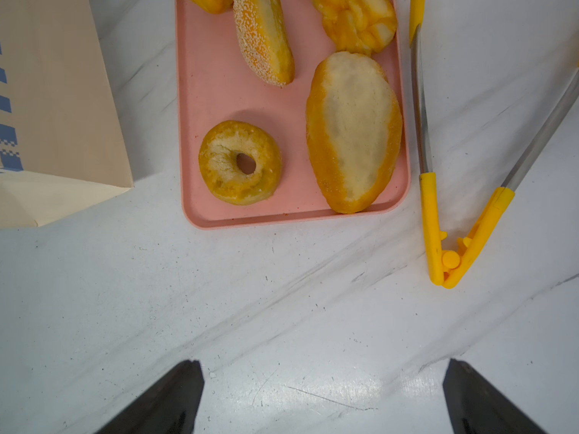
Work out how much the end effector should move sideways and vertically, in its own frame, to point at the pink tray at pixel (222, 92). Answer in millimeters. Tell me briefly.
Shift 129mm to the left and 87mm up.
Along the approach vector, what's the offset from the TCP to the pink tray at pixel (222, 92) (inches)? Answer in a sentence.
In the pointing direction, the distance still to close between the jaws and the pink tray at pixel (222, 92) is 11.6in.
